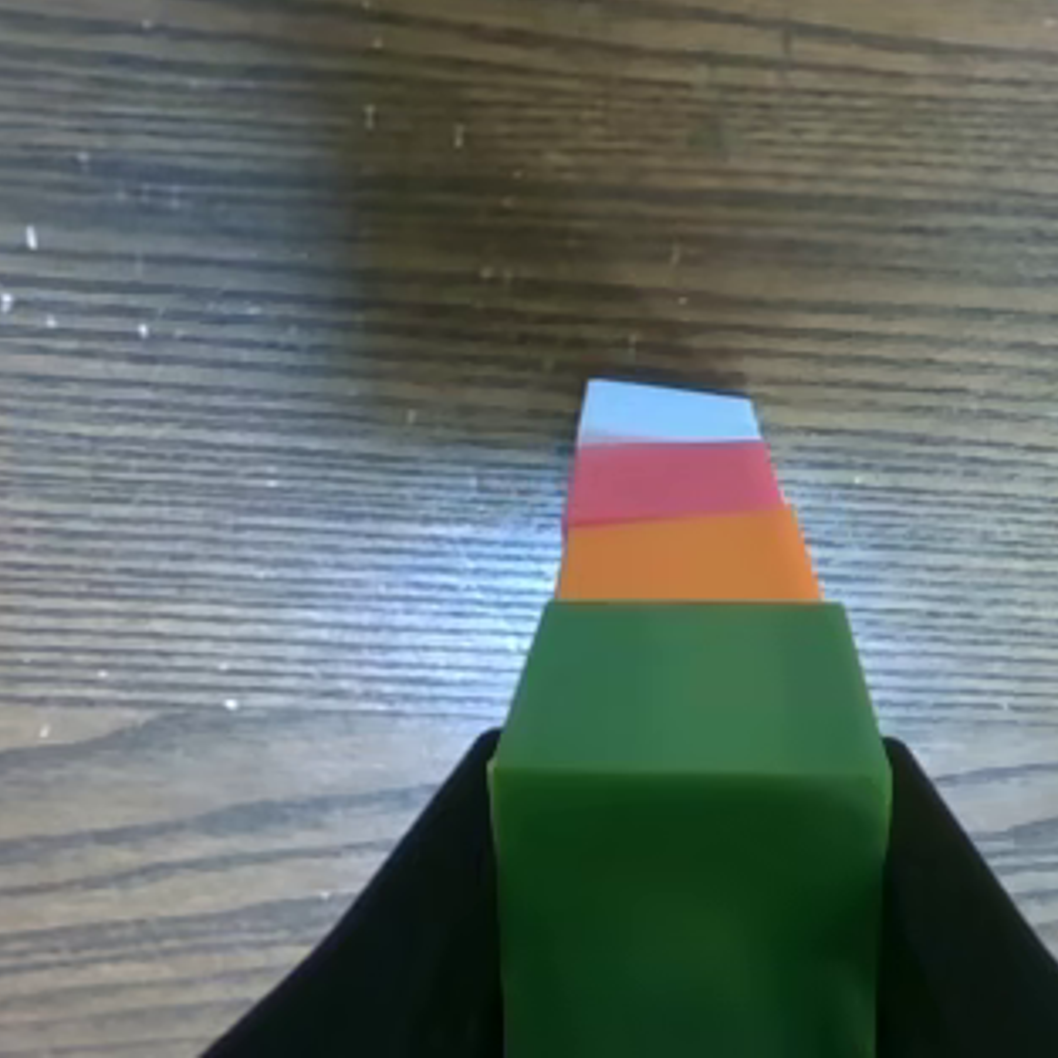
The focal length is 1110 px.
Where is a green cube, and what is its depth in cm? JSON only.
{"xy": [694, 775], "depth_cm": 7.5}
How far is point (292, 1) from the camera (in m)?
0.156
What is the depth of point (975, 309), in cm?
17.2
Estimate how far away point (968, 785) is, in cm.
19.9
